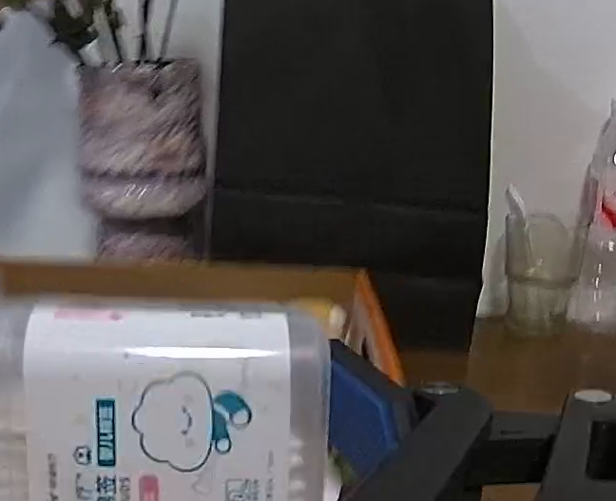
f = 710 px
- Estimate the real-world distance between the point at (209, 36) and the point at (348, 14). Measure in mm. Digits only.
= 181
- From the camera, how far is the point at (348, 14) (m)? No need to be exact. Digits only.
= 0.59
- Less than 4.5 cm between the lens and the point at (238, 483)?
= no
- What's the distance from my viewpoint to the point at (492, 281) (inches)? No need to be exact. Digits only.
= 28
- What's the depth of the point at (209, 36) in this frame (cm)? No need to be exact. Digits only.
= 71
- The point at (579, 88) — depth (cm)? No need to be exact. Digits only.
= 66
